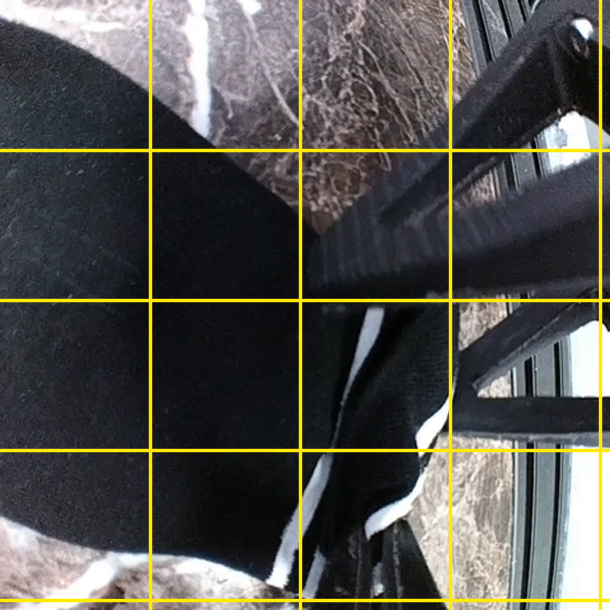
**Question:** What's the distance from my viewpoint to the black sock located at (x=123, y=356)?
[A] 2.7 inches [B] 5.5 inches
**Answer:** [A]

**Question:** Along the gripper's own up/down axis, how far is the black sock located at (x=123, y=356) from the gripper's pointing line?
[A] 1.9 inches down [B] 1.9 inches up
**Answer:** [B]

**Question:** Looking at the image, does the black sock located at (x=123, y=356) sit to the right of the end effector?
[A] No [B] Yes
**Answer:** [A]

